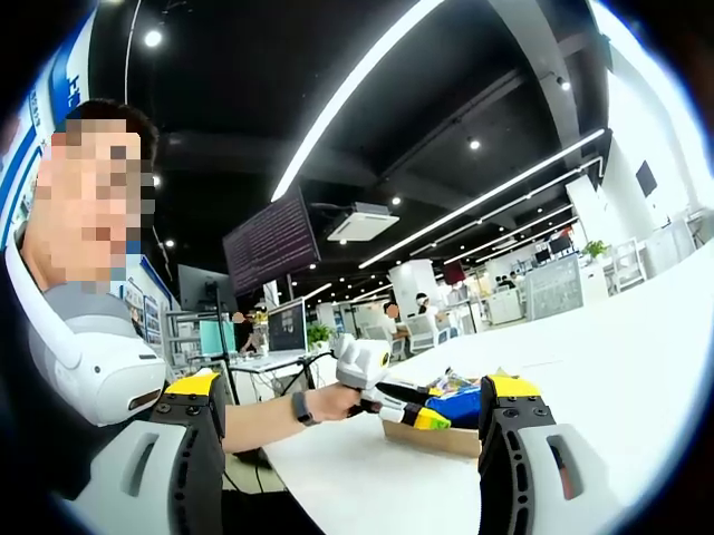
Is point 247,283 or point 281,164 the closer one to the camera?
point 247,283

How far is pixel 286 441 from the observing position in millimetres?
391

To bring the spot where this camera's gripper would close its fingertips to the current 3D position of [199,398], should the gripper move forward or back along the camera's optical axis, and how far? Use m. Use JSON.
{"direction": "back", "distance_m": 0.055}

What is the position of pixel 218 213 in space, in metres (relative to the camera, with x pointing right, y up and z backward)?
(-2.072, 0.906, -3.122)

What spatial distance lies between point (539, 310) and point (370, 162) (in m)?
2.72

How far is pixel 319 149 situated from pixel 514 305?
5160 mm

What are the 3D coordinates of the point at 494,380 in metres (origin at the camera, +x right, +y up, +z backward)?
(0.069, -0.053, -0.090)

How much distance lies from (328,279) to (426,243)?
98.52 inches

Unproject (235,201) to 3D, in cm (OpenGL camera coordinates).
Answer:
(-169.4, 103.3, -301.0)

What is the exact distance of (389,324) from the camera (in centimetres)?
409.6

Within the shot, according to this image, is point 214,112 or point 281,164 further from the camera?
point 281,164

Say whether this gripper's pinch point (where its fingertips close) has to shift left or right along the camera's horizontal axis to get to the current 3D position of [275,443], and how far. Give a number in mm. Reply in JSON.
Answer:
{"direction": "left", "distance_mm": 178}

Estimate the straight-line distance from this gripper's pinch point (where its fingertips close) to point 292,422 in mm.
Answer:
273

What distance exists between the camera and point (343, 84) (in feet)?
4.37

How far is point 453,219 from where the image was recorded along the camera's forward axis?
15.884 feet

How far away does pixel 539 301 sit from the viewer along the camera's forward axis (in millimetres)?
1109

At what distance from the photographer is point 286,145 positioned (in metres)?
2.31

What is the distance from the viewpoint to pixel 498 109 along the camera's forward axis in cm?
205.4

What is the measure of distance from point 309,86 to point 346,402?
252.8 centimetres

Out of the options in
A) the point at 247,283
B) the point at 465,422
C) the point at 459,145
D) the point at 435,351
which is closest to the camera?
the point at 465,422

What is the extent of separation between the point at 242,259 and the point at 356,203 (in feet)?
8.36

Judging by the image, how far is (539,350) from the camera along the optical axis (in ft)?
1.63

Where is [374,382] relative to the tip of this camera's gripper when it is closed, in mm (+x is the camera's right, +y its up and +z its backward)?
(21, -110, -193)

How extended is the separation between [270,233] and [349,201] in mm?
2776

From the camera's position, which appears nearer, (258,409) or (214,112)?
(258,409)

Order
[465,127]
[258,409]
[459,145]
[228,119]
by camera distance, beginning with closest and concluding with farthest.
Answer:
1. [258,409]
2. [228,119]
3. [465,127]
4. [459,145]

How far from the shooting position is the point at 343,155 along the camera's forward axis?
275.9 cm
